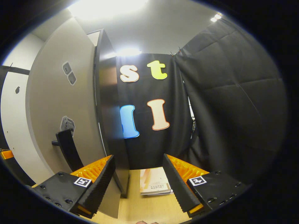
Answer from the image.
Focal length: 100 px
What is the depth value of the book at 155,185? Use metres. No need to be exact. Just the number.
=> 0.42
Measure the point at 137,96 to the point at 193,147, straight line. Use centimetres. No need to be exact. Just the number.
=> 78
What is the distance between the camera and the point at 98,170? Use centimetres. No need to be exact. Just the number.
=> 8
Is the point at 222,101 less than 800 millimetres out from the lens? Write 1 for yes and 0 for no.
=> 1
